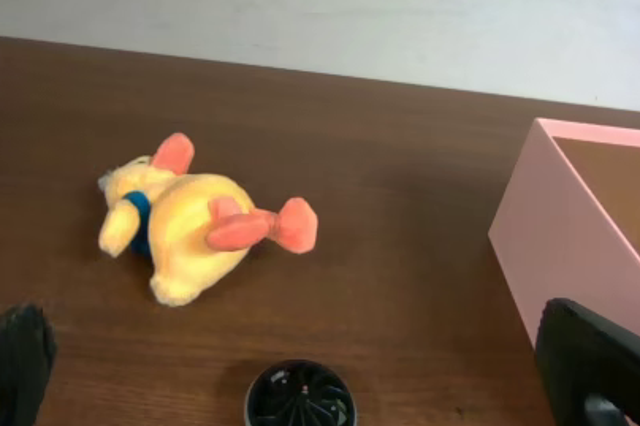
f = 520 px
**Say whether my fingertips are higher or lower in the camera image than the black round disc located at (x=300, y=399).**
higher

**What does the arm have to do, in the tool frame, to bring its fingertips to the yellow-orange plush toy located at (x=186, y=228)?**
left by 2.4 inches, down by 3.9 inches, forward by 6.8 inches

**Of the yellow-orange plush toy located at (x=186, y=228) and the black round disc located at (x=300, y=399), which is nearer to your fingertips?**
the black round disc

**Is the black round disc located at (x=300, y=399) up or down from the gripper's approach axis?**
down

